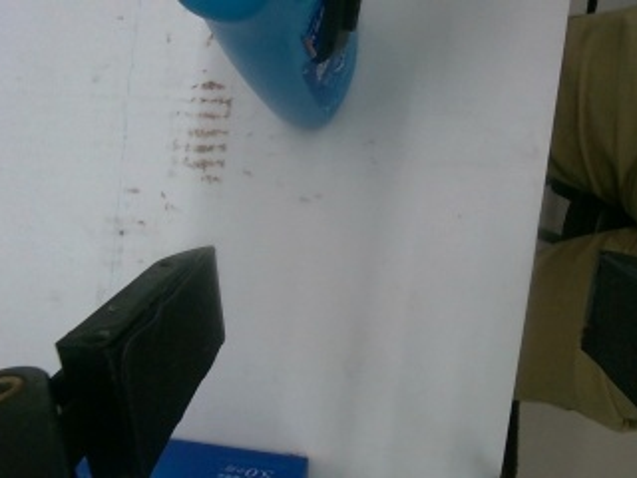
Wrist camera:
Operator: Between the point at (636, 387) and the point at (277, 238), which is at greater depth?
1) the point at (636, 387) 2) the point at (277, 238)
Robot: 2
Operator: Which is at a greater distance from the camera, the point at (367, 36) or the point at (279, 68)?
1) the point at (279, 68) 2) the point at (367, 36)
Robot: 2
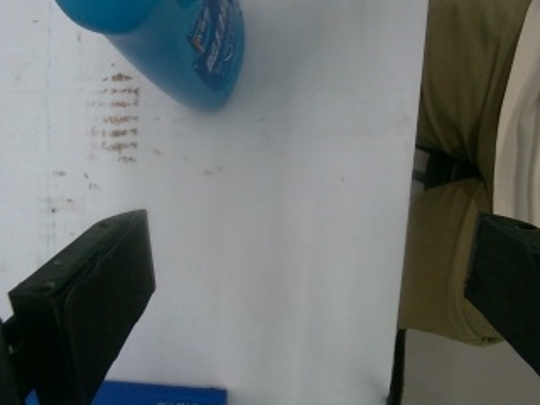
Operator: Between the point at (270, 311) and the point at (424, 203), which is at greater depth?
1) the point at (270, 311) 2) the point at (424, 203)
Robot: 2
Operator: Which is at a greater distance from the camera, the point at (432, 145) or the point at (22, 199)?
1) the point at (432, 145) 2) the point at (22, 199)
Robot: 1
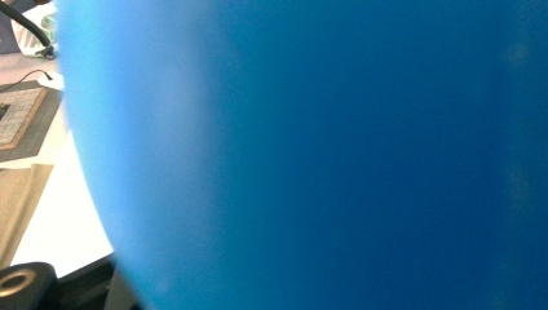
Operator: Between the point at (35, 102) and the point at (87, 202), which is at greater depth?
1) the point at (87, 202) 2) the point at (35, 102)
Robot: 2
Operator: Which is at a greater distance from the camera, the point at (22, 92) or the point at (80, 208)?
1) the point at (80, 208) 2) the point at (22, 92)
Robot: 2
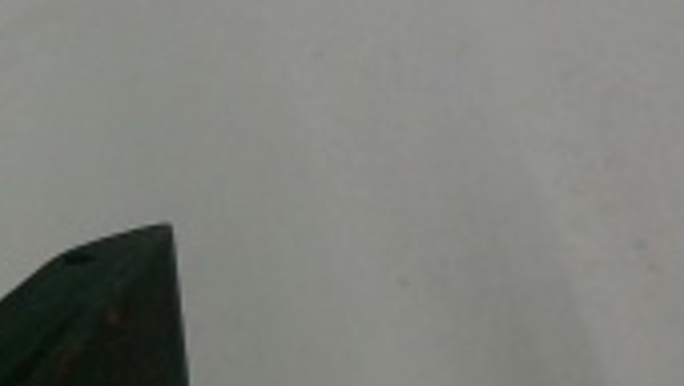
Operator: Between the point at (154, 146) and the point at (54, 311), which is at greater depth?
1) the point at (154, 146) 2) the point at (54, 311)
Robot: 1
